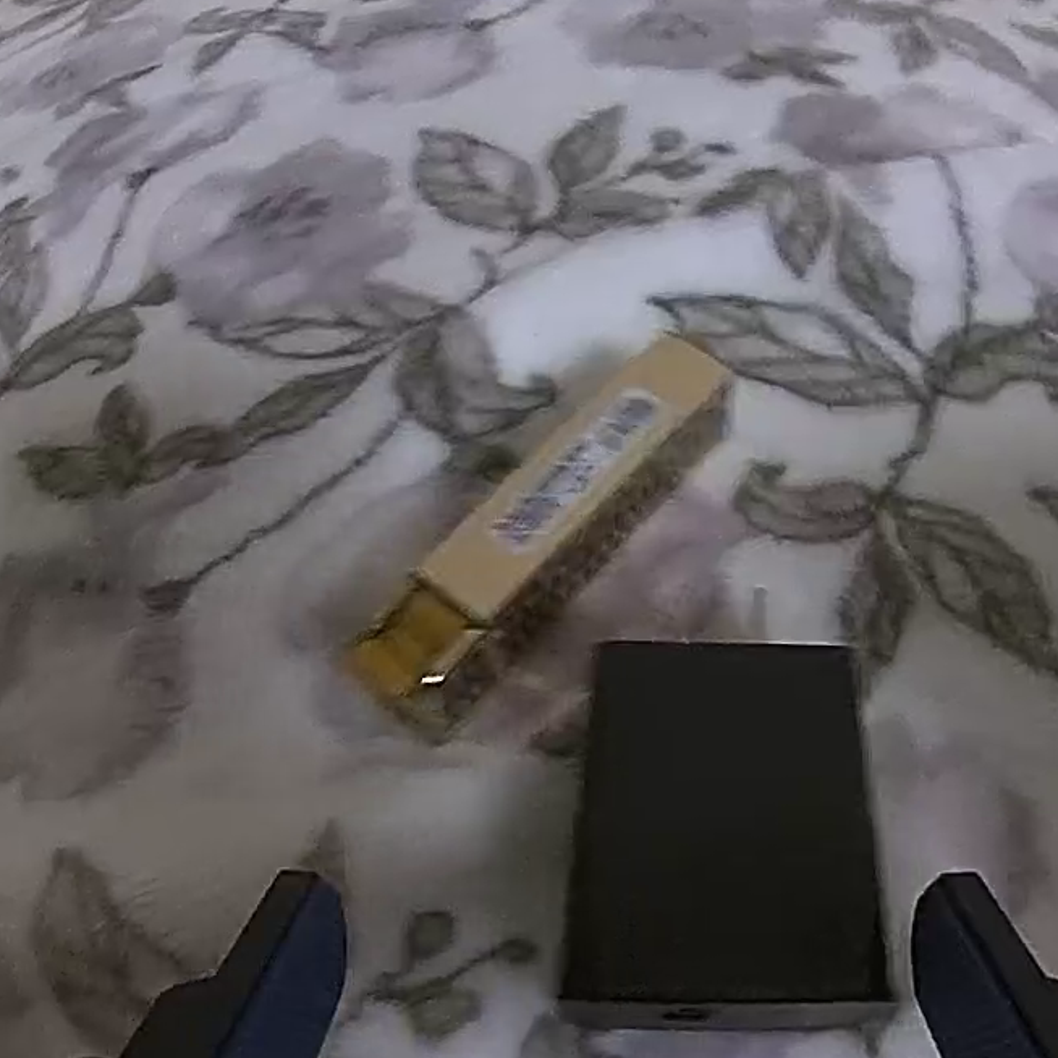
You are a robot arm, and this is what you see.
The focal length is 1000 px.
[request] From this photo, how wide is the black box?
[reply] 39 millimeters
